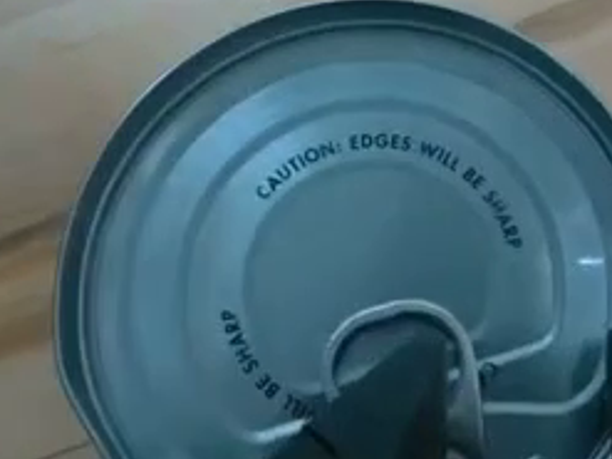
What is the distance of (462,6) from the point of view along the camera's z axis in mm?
152

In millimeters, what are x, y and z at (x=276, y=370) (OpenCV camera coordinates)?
(-4, 19, 112)

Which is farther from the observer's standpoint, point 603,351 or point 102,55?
point 102,55

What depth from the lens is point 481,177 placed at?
0.369 ft

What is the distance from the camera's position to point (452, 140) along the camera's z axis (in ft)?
0.371

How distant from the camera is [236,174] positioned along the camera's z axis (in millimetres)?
117

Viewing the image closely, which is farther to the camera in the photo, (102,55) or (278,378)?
(102,55)

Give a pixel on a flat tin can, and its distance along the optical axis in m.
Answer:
[355,212], 0.114 m

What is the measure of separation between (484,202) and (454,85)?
0.018m

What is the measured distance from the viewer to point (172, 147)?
0.119m

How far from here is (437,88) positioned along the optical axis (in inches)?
4.51

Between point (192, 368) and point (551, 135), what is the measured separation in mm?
60

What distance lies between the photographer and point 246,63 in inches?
4.69

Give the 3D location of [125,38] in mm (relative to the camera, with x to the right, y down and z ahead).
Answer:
(-33, -36, 162)

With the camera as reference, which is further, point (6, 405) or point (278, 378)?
point (6, 405)

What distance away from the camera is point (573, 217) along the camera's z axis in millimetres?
112
